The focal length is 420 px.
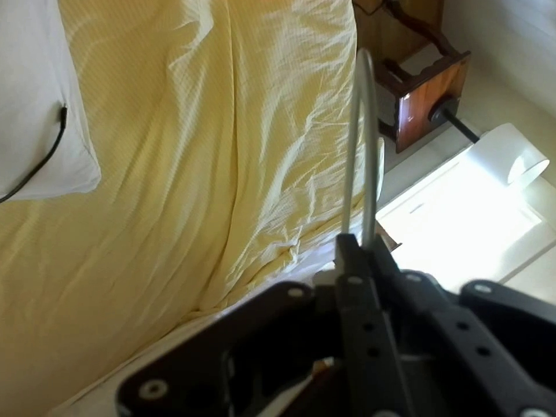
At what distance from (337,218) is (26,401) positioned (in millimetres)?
1173

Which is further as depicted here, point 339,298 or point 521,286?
point 521,286

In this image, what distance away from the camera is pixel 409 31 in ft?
7.617

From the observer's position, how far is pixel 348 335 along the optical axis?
3.75 inches

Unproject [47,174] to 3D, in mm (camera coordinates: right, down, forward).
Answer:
(-314, -46, 586)

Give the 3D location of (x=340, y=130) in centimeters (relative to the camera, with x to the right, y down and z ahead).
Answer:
(17.1, -21.2, 115.5)

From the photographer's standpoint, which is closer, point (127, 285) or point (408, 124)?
point (127, 285)

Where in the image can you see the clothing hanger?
(370,150)

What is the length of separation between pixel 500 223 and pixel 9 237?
80.17 inches

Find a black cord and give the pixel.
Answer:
(46, 160)

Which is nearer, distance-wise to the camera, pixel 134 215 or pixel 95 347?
pixel 134 215

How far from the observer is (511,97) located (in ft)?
7.700

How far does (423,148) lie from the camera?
7.538ft

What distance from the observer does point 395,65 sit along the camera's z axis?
245.2 centimetres

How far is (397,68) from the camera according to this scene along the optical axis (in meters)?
2.434

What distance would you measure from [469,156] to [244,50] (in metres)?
1.621

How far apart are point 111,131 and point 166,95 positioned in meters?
0.122

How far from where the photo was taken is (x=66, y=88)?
56.0cm

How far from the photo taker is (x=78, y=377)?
55.94 inches
